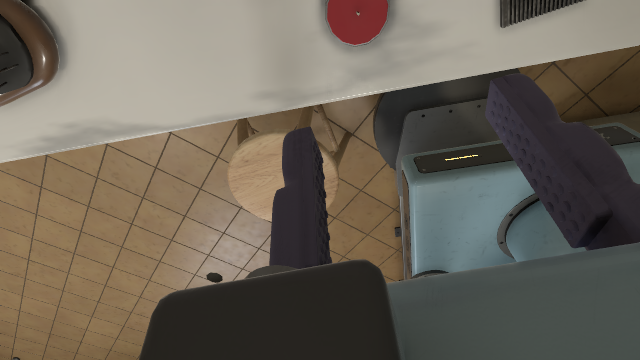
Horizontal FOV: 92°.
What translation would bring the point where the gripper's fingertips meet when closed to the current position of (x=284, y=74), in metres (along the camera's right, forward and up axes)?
(-0.024, 0.096, 0.058)

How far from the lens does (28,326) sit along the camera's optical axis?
2.083 m

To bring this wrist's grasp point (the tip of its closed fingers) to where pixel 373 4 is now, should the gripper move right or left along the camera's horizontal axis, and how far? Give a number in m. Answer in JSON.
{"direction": "right", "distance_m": 0.031}

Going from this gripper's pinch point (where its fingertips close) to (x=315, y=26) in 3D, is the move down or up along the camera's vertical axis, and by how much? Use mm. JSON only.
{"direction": "up", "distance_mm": 83}

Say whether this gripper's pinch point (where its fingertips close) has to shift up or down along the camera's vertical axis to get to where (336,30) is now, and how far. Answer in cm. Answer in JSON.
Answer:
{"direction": "up", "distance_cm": 7.4}

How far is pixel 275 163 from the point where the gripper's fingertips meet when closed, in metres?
0.661

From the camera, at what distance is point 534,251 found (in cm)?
41.6

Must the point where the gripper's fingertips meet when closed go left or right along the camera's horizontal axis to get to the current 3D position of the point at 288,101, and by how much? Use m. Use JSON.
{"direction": "left", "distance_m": 0.022}

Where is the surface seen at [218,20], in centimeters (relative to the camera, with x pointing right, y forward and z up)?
(-6.4, 19.5, 10.1)

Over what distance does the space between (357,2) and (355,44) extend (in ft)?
0.073

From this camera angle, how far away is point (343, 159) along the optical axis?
128.3 centimetres

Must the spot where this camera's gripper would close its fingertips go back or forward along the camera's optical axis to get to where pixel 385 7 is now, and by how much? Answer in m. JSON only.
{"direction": "forward", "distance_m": 0.059}

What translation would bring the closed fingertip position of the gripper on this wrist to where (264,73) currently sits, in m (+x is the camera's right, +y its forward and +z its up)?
(-0.038, 0.096, 0.059)

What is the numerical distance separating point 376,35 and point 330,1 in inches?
1.31

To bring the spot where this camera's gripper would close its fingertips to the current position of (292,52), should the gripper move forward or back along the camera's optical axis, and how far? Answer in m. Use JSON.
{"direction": "forward", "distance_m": 0.087}

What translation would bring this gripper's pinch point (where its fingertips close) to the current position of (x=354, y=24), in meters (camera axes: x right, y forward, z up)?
(0.021, 0.064, 0.077)

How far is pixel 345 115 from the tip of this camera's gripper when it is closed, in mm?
1081

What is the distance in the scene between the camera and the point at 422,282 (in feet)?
0.182

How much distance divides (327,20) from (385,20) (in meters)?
0.034

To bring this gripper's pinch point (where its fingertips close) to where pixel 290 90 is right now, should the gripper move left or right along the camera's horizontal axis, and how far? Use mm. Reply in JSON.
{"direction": "left", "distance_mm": 20}
